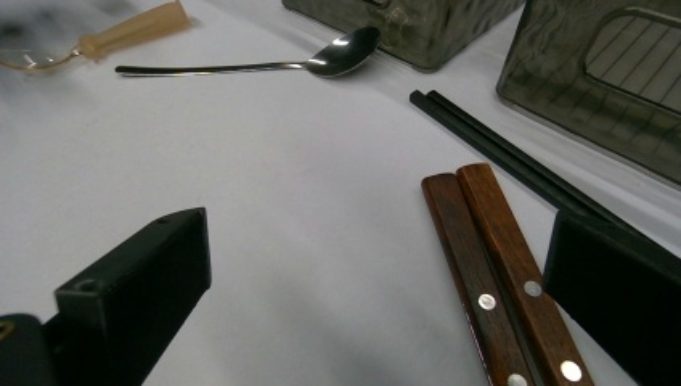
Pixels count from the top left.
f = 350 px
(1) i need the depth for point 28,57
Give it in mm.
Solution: Estimated at 261mm.
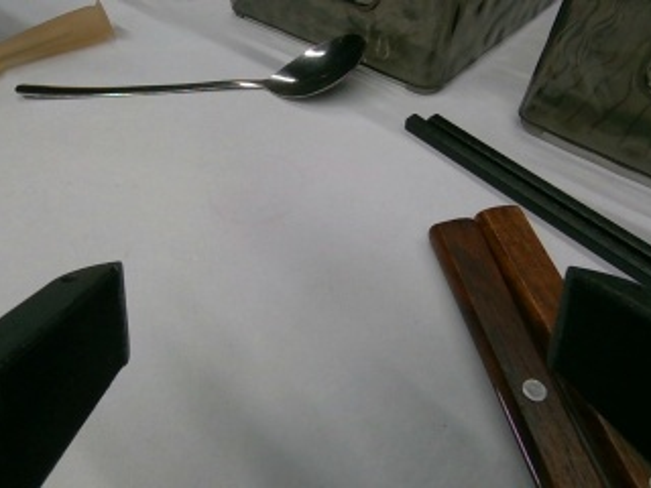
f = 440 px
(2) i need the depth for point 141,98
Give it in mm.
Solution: Estimated at 218mm.
